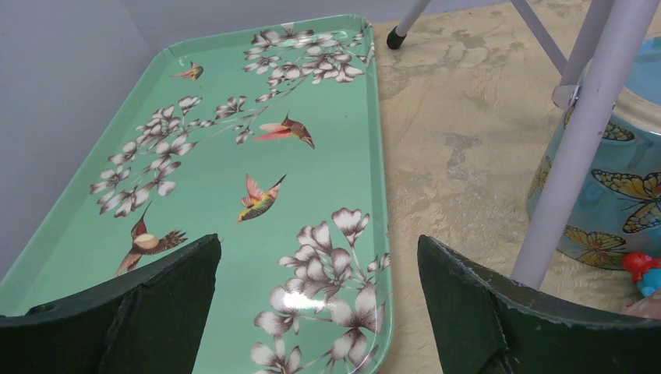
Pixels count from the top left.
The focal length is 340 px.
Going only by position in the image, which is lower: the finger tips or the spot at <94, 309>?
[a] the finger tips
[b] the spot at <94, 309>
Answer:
b
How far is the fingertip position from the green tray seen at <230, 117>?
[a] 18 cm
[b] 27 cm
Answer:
b
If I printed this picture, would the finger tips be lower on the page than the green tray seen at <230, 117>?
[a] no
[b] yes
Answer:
b
